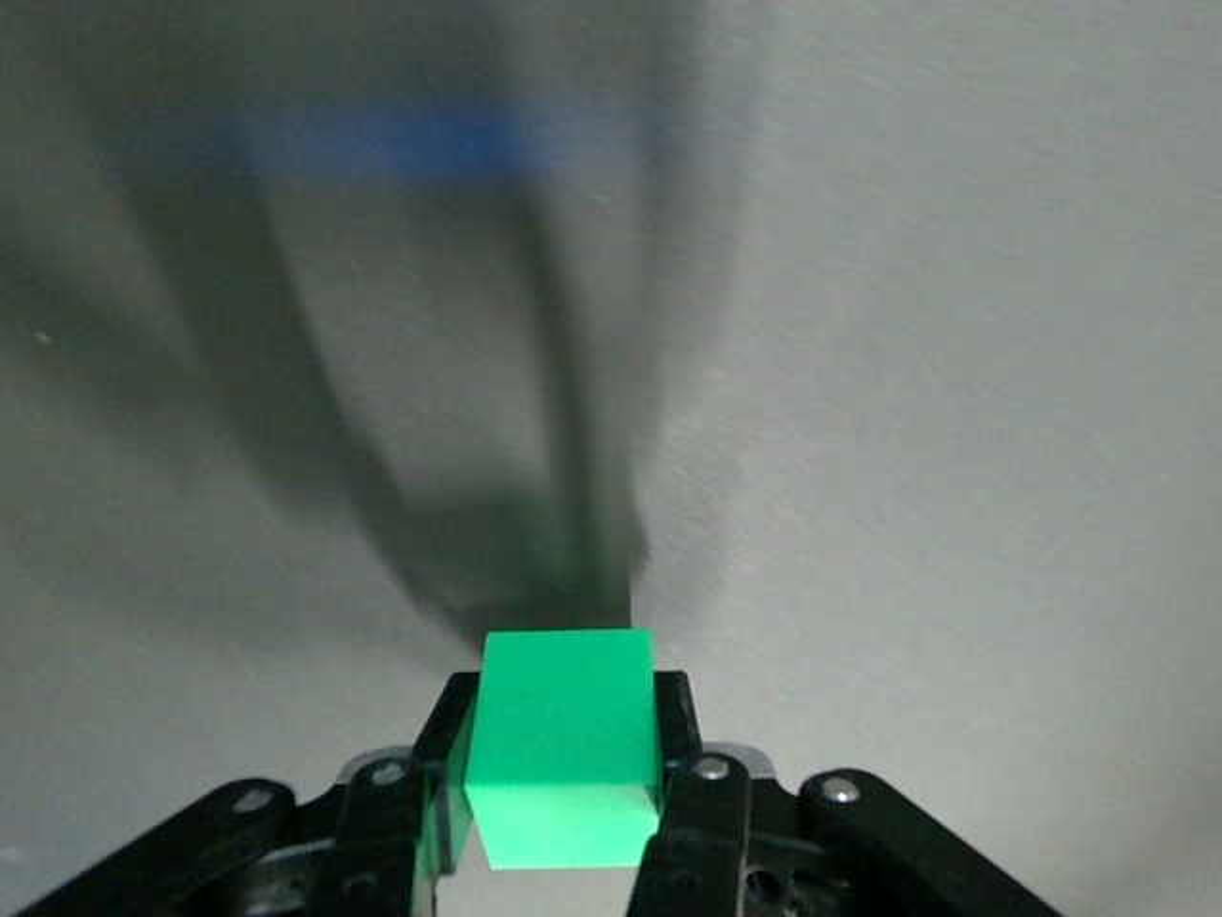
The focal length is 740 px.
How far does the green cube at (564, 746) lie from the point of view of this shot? It's 13.2 cm away.
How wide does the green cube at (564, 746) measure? Best guess: 3.4 cm.
